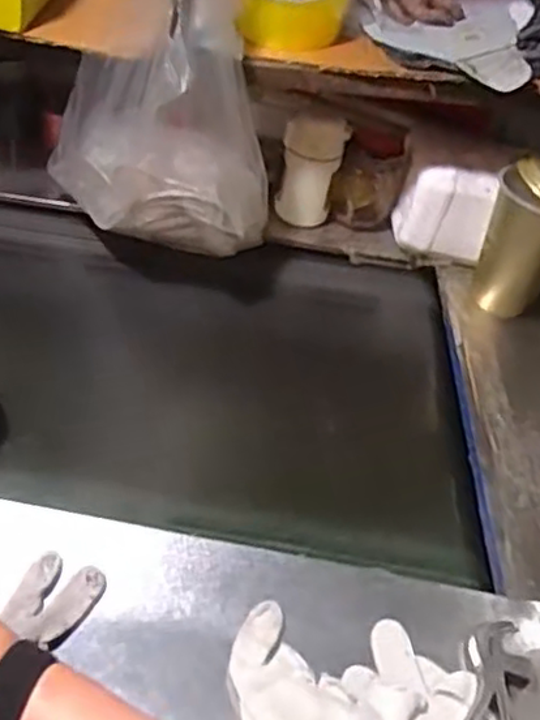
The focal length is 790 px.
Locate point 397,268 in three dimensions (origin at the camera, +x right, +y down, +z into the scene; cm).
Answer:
(16.8, -12.6, 107.1)

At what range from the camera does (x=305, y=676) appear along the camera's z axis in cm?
61.8

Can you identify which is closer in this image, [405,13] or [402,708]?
[402,708]

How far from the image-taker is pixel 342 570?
686mm

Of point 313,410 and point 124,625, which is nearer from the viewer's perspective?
point 124,625

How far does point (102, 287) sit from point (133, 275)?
4.4cm

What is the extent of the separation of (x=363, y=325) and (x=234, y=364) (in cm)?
17.3

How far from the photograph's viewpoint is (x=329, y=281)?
1054mm

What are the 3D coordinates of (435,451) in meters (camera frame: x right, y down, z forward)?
(0.162, 0.088, 0.822)

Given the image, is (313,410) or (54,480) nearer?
(54,480)

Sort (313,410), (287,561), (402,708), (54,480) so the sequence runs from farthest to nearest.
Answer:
1. (313,410)
2. (54,480)
3. (287,561)
4. (402,708)

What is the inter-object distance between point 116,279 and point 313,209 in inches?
11.75

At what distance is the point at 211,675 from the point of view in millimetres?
614

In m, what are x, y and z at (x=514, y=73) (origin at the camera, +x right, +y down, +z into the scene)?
(0.249, -0.294, 0.811)

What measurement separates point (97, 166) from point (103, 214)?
0.217 feet

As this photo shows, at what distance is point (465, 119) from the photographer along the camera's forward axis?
1.107m

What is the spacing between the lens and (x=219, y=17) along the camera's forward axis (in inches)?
32.78

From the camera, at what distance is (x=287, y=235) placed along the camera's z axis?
1065mm

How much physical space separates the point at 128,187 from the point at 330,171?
1.027ft

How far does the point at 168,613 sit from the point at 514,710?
10.47 inches

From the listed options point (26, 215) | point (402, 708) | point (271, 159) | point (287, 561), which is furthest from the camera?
point (271, 159)

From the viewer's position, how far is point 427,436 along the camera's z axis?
834mm

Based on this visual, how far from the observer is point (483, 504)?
0.783 m
